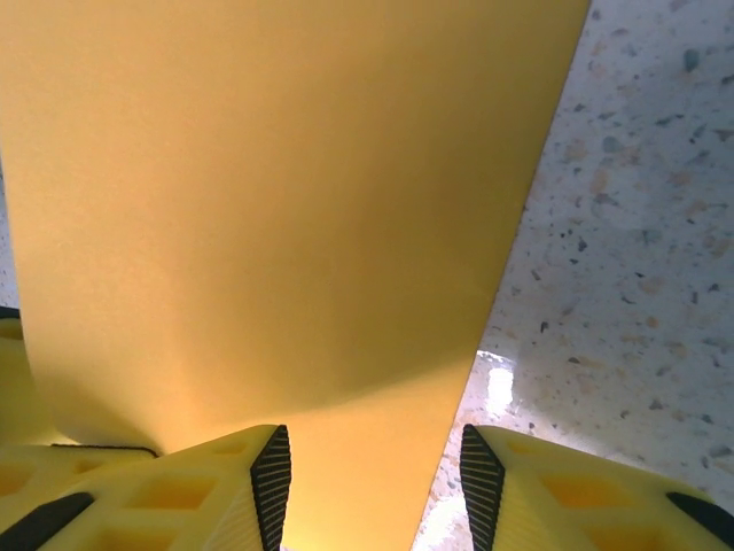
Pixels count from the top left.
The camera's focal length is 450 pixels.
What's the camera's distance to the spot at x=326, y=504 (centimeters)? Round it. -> Approximately 14 centimeters.
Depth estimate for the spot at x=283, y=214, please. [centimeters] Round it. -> Approximately 10 centimeters.
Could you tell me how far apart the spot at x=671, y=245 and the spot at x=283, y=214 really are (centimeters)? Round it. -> Approximately 8 centimeters.
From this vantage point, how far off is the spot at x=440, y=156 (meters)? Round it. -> Approximately 0.09 meters.
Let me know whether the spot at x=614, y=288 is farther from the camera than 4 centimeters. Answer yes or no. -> Yes.
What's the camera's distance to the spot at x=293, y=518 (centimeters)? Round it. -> Approximately 14 centimeters.
